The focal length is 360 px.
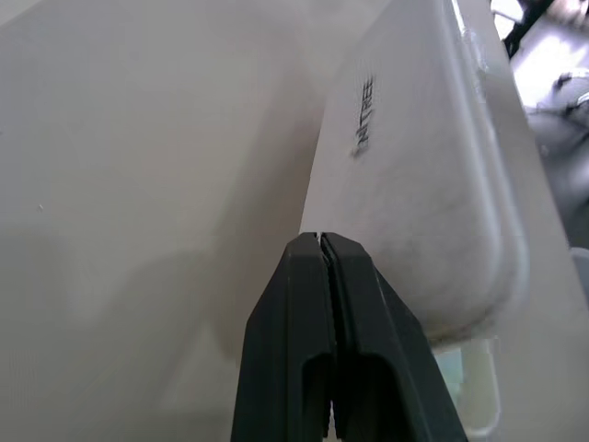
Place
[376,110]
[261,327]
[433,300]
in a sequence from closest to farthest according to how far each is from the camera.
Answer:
[261,327] < [433,300] < [376,110]

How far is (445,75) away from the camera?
110mm

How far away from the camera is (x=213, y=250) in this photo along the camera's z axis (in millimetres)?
145

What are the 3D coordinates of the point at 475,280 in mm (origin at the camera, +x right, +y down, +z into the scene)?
(40, 12, 78)

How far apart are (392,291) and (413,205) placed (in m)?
0.04

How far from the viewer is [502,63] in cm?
36.8

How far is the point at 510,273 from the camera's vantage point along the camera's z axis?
7.4 centimetres

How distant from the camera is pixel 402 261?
0.09m

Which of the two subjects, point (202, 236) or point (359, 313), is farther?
point (202, 236)

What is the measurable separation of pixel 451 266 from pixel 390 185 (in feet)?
0.11

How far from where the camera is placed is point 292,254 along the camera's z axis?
7.6 centimetres

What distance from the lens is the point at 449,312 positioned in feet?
0.26

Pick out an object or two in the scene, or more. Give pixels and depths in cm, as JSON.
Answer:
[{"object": "lid", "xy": [405, 184], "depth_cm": 10.3}]

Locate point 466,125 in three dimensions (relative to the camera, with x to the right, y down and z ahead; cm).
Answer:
(4.6, -2.6, 9.5)

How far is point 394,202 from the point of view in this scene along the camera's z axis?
0.10 m

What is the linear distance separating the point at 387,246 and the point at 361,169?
0.103 feet

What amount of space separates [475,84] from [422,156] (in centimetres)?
2.6

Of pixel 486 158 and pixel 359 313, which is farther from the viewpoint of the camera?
pixel 486 158
